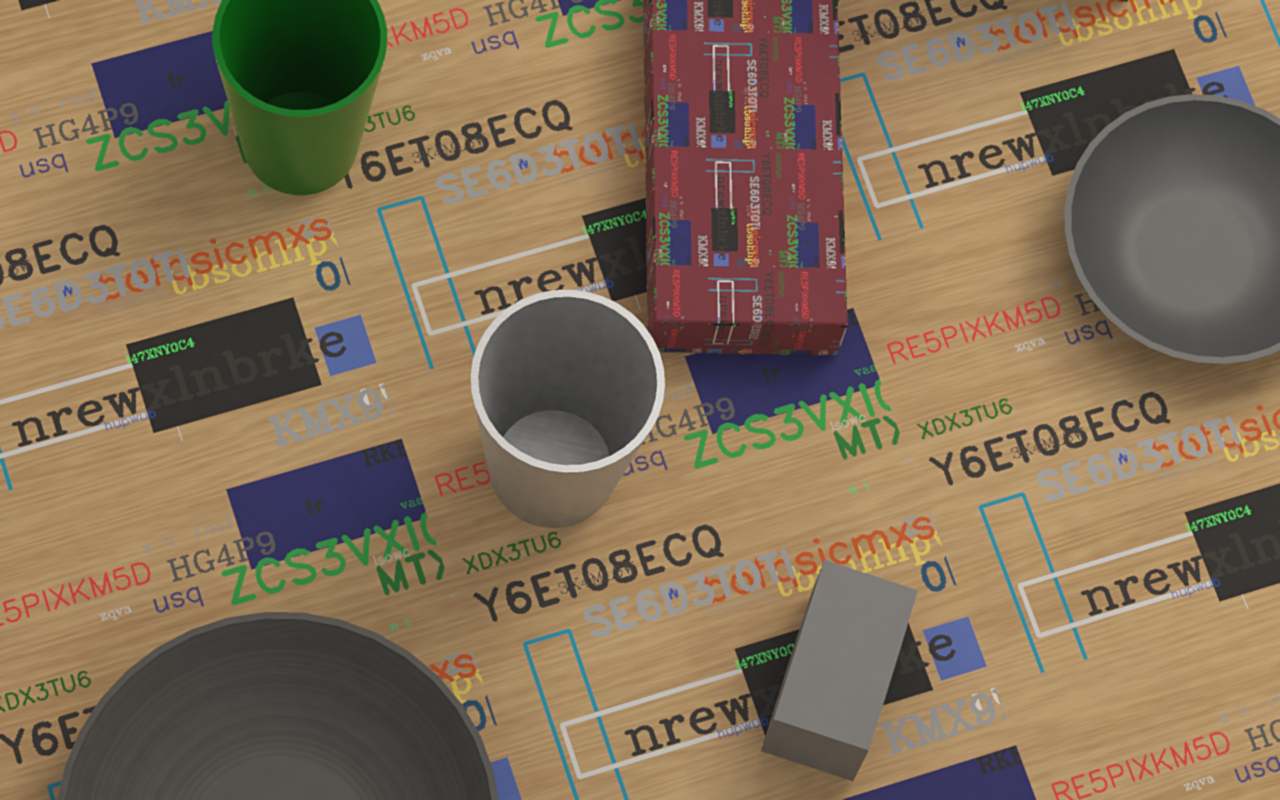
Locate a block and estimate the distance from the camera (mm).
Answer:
(839, 670), 1733 mm

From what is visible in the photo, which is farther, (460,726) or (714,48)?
(714,48)

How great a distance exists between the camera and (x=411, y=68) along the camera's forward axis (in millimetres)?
1869

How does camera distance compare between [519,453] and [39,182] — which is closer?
[519,453]

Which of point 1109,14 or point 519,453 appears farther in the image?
point 1109,14

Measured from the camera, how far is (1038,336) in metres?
1.85

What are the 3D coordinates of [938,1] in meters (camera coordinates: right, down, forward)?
(0.139, -0.185, 1.901)

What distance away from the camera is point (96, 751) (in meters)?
1.71

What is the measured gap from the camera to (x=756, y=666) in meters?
1.79

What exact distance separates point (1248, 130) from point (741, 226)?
0.24 meters

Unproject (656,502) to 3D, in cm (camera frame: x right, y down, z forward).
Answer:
(0.7, 4.5, 180.8)

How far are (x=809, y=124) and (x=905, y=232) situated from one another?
0.234 feet

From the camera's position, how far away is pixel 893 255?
185.6 cm

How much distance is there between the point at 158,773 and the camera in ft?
5.70

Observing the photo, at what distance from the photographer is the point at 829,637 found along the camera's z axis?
1737mm

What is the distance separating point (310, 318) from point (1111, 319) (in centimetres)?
35.6

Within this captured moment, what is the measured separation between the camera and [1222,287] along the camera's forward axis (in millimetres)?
1859

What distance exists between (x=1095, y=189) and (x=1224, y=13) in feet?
0.40
